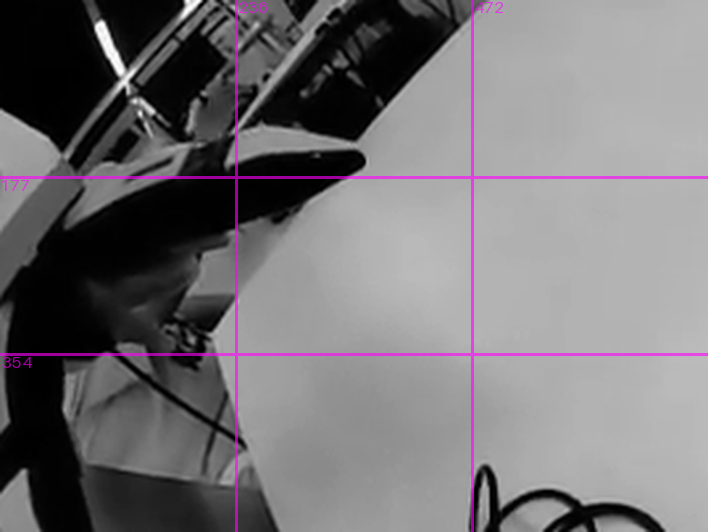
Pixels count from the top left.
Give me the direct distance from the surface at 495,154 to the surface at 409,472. 7.6 inches.
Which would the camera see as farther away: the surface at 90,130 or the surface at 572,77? The surface at 90,130.
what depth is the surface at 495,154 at 12.2 inches.
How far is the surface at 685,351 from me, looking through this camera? 5.3 inches.
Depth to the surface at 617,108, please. 9.5 inches.
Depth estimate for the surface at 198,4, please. 208.9 inches.
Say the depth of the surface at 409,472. 7.8 inches.
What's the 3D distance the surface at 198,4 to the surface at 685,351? 242.0 inches.
